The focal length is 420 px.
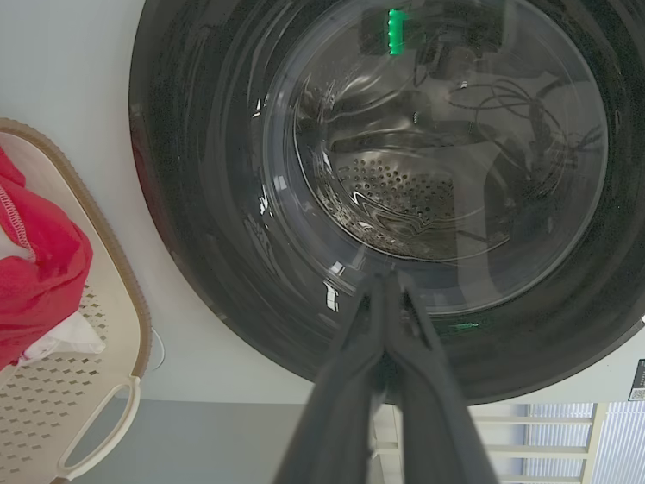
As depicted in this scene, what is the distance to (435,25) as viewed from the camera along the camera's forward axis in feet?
0.998

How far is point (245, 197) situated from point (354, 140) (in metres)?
0.108

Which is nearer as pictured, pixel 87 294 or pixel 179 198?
pixel 179 198

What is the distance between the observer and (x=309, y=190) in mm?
408

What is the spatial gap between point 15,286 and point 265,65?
9.22 inches

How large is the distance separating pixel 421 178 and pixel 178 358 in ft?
1.185

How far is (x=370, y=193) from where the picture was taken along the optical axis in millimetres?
397

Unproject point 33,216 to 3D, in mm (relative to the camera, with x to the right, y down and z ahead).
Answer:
(-216, -20, 352)

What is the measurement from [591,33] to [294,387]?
0.466 meters

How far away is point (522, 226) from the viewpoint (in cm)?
35.7

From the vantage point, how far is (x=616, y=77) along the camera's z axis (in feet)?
0.860

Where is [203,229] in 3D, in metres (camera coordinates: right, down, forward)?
(-0.100, -0.012, 0.386)

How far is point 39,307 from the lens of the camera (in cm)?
34.9

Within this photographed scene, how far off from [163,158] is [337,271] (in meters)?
0.186

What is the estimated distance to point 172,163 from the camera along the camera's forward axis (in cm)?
36.0

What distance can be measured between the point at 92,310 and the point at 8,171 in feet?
0.566

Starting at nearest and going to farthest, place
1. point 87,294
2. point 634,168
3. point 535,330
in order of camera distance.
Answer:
point 634,168 < point 535,330 < point 87,294

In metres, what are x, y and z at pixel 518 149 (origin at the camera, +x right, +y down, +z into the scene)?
(0.166, -0.078, 0.333)

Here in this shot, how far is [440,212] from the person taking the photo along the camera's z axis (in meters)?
0.385

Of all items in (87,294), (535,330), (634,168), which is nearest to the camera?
(634,168)

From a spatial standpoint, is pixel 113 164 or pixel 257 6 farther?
pixel 113 164

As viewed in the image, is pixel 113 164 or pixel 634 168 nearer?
pixel 634 168

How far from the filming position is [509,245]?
0.369m
